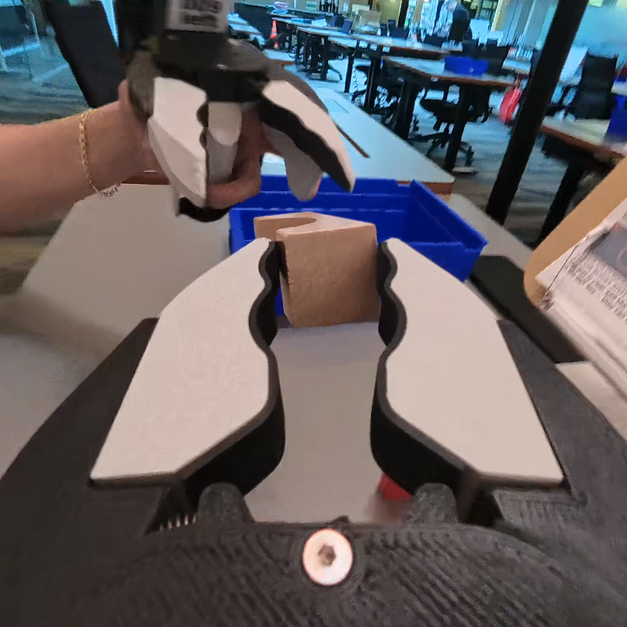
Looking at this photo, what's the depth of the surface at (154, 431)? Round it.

around 7 centimeters

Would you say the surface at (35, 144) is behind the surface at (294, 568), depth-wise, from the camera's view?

yes

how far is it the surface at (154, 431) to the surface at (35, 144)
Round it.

around 36 centimeters

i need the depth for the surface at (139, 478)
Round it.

around 7 centimeters

